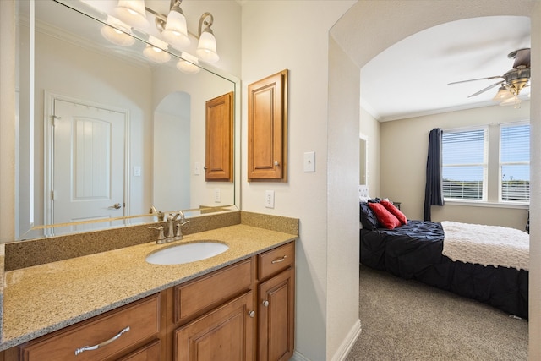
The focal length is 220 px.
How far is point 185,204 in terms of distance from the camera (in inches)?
59.2

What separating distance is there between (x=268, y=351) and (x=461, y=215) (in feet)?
15.7

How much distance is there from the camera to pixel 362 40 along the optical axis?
1.44 meters

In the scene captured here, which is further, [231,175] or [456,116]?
[456,116]

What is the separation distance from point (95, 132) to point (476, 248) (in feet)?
10.5

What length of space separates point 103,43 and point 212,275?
49.2 inches

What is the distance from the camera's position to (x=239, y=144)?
178 cm

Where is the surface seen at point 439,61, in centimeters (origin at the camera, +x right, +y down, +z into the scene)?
(201, -142, 264)

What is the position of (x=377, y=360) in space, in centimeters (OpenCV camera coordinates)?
(72, 121, 149)

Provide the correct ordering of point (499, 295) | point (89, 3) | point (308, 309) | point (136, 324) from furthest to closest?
point (499, 295) > point (308, 309) > point (89, 3) > point (136, 324)

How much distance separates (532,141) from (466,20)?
168 cm

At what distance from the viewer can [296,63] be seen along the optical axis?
143 cm

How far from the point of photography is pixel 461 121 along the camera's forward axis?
14.0ft

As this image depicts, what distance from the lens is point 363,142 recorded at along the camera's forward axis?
4223 mm

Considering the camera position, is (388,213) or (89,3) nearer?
(89,3)

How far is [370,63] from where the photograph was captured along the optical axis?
273 cm

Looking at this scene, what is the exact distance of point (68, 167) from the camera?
1022 mm

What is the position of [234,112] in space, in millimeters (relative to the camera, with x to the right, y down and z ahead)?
(-284, -535, 1757)

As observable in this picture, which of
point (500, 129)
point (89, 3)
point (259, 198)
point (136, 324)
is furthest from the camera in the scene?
point (500, 129)

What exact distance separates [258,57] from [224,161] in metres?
0.82

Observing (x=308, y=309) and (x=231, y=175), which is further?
(x=231, y=175)

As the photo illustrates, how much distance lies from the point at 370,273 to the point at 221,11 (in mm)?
3192

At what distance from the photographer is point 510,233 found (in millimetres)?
2502
